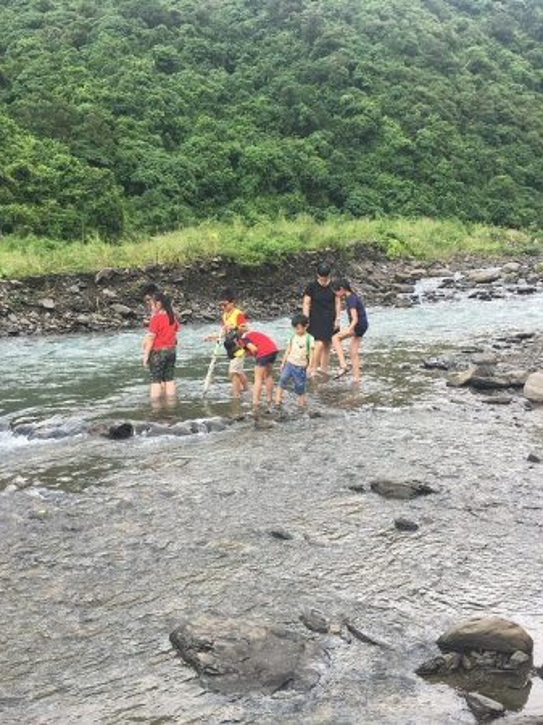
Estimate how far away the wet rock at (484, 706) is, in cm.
433.6
